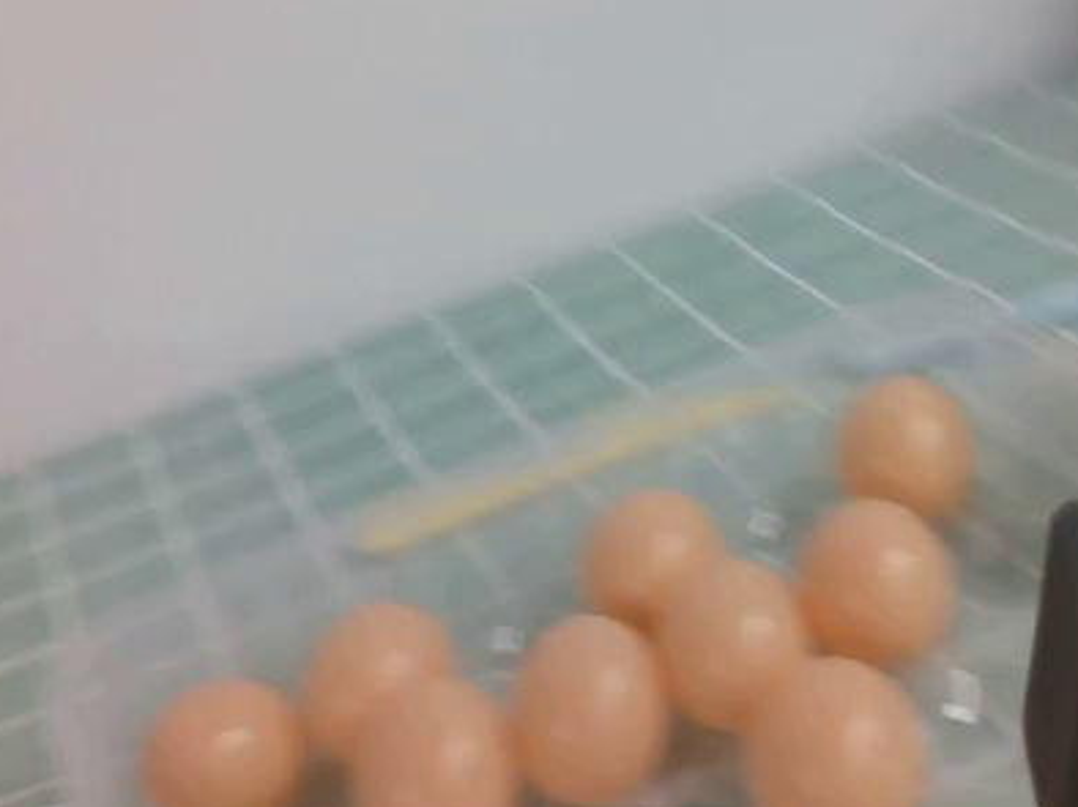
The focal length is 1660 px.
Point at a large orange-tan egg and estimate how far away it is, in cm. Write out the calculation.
Pixel: (589, 690)
Opposite edges: (592, 616), (592, 805)
Apparent span = 805 − 616 = 189 px
True span ≈ 4.9 cm
Depth = focal length × true span / apparent span = 1660 × 4.9 / 189 = 43.0 cm
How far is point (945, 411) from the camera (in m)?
0.515
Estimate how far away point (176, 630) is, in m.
0.507
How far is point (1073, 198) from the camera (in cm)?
70.2
